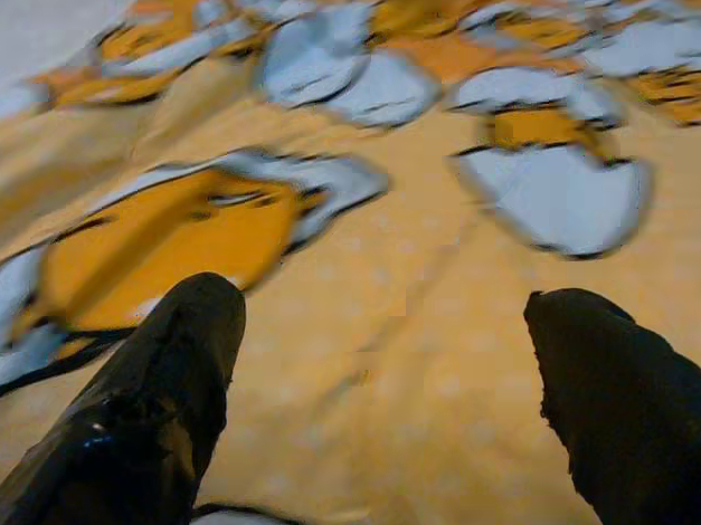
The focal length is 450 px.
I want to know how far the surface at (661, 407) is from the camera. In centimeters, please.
6.4

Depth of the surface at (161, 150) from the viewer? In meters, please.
0.336

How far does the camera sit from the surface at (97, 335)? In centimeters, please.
22.8

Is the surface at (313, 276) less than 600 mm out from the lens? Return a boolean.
true

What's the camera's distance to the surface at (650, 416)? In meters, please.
0.065

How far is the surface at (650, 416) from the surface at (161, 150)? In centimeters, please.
34.3

